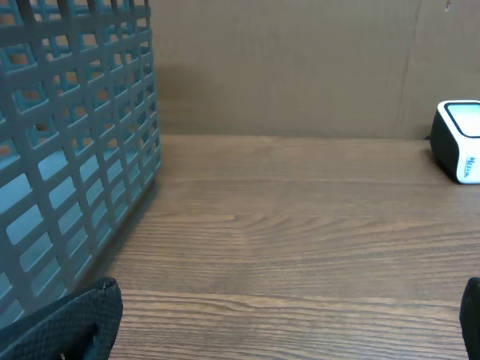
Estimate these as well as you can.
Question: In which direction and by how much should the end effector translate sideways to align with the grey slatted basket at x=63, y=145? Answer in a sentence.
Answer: Seen from the wrist camera, the grey slatted basket is offset from the fingertips by 15.5 cm left.

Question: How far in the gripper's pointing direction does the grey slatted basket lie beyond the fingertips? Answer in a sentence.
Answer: In the pointing direction, the distance still to close between the jaws and the grey slatted basket is 14.2 cm.

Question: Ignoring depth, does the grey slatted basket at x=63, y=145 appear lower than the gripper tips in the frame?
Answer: No.

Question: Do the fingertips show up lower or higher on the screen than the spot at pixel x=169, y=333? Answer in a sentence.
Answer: The fingertips are higher in the picture.

